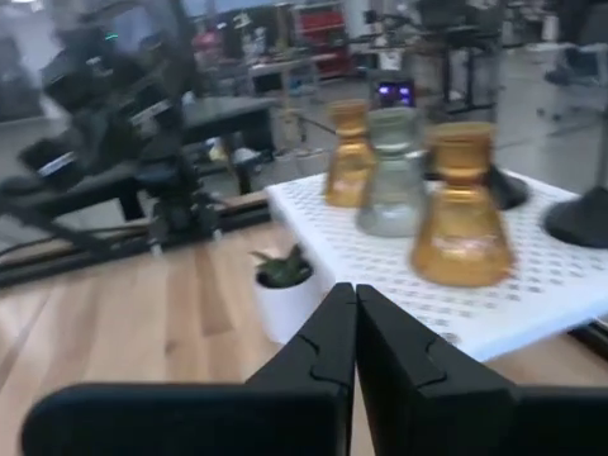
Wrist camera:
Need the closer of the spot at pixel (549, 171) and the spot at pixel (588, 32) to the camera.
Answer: The spot at pixel (549, 171).
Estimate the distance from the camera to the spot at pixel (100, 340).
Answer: 51.0 centimetres.
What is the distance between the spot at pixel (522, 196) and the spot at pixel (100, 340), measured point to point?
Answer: 49.3 centimetres.
